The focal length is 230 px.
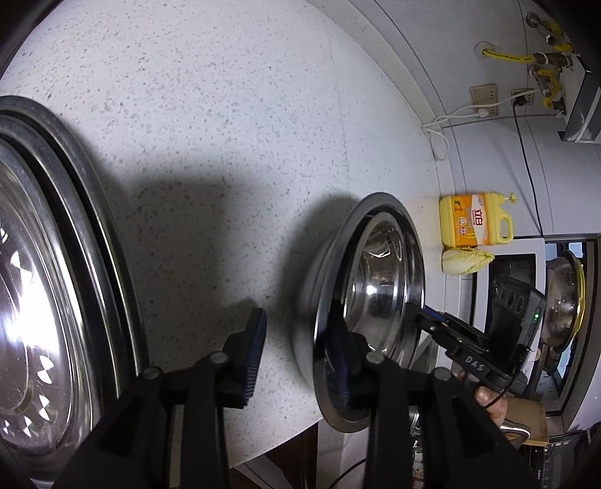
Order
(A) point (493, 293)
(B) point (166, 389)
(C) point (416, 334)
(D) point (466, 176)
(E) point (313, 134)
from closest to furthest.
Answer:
(B) point (166, 389) < (E) point (313, 134) < (C) point (416, 334) < (A) point (493, 293) < (D) point (466, 176)

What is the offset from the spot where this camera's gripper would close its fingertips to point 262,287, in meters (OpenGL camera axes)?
(-0.023, 0.014, -0.017)

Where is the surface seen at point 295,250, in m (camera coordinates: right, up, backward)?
(-0.002, 0.003, -0.169)

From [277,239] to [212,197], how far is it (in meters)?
0.05

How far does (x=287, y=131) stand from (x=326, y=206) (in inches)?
2.83

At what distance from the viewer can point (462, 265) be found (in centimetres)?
50.6

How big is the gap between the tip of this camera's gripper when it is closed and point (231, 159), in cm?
10.2

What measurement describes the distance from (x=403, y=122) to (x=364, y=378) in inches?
20.12

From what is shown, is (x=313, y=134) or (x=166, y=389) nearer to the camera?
(x=166, y=389)

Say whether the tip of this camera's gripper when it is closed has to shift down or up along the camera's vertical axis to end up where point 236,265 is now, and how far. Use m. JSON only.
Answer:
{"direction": "up", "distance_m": 0.028}

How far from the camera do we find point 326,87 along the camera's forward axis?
0.21m

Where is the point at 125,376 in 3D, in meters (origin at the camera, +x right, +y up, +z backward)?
(-0.073, -0.052, -0.068)

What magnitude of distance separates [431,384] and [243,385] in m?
0.07

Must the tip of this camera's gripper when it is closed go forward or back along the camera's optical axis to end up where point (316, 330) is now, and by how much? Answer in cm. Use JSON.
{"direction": "back", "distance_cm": 1.9}

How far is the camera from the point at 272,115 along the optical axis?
0.16 m

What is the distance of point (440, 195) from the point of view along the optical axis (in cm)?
61.7

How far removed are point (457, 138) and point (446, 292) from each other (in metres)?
0.51

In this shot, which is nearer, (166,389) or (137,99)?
(166,389)

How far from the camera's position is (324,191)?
0.641 ft

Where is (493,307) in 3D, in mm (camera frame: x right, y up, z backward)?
(570, -154, -483)

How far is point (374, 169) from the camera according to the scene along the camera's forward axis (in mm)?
271

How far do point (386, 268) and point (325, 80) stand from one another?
0.716 feet

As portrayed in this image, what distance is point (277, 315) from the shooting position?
0.15 m

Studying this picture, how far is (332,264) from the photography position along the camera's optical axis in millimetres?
125

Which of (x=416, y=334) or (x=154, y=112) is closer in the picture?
(x=154, y=112)

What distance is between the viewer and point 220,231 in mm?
128

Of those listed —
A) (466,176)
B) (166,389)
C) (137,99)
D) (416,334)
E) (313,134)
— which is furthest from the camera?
(466,176)
